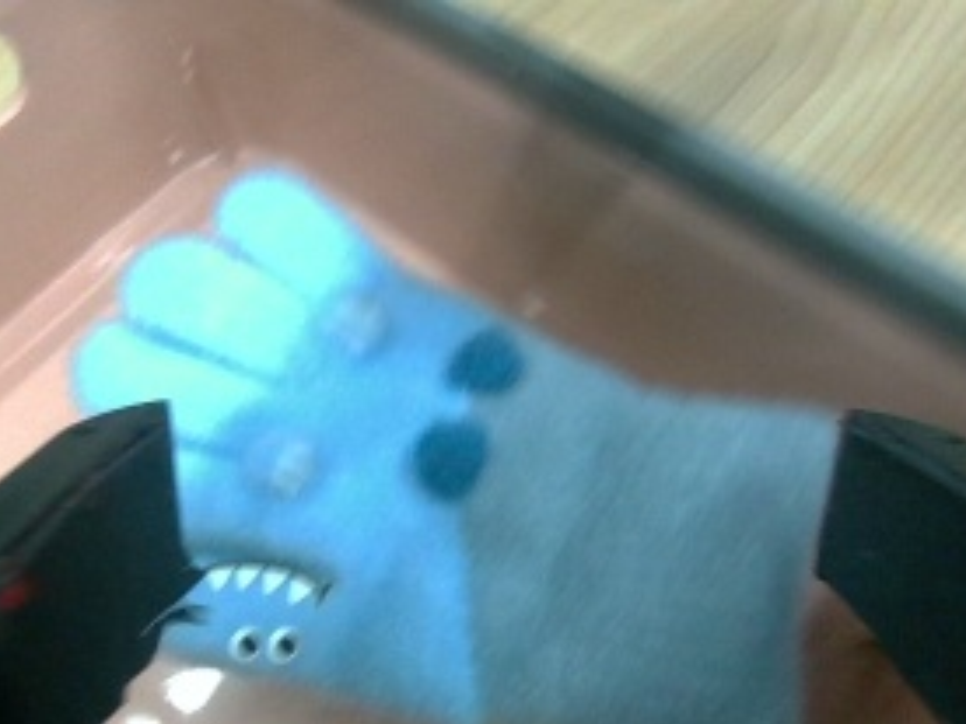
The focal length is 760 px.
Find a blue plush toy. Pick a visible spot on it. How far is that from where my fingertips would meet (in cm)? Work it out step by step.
Where the fingertips would meet: at (495, 470), depth ≈ 11.4 cm
Blue plush toy: at (498, 533), depth ≈ 12.2 cm
Ahead = object depth − fingertip depth = 12.2 − 11.4 = 0.8 cm
Right of the fingertips ≈ 0.1 cm
Down from the fingertips ≈ 1.1 cm
Distance = √(ahead² + right² + down²) = √(0.8² + 0.1² + 1.1²) = 1.4 cm
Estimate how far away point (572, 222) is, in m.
0.16
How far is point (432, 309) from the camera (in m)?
0.14
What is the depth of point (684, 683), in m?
0.11
